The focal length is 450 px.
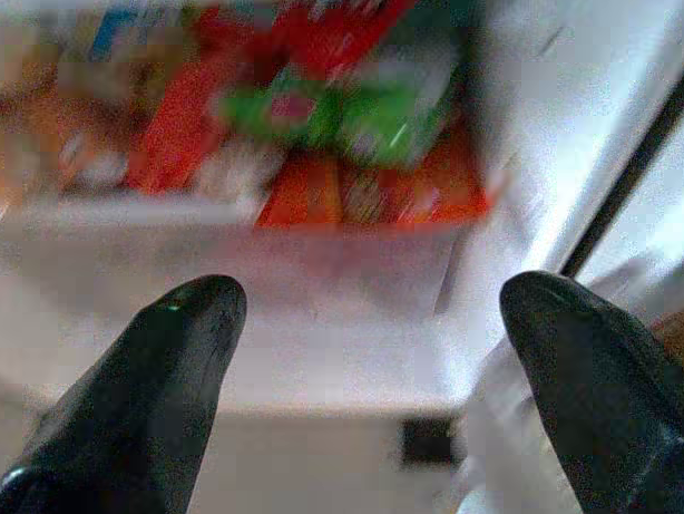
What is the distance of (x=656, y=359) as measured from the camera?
0.07 meters

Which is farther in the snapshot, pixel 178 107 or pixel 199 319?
pixel 178 107

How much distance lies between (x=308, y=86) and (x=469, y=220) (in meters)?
0.17

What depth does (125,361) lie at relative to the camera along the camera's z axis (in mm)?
66

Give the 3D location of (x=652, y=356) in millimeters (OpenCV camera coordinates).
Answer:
(45, 15, 66)

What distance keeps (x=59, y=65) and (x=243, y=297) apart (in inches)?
15.42

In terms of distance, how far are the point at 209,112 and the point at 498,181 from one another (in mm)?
238

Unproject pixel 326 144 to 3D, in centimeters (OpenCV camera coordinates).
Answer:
(-1.3, -9.4, 37.8)

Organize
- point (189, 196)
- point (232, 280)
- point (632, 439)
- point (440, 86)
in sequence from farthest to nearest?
point (189, 196) > point (440, 86) > point (232, 280) > point (632, 439)

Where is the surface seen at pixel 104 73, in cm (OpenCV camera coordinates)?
(-20.6, -15.9, 38.8)

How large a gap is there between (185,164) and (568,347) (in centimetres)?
37.9

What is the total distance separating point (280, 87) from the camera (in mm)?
348

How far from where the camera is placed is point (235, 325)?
0.10 metres

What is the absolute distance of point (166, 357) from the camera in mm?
67

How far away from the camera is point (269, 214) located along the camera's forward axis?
38.9 cm

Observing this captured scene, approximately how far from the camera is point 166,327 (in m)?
0.07

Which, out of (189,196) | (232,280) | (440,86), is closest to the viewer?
(232,280)

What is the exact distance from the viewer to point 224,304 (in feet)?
0.30

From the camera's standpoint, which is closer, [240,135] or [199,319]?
[199,319]

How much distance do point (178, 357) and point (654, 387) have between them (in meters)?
0.07

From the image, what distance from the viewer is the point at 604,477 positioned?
6.9 cm

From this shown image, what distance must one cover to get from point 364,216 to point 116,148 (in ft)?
0.79

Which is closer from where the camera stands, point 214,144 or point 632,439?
point 632,439
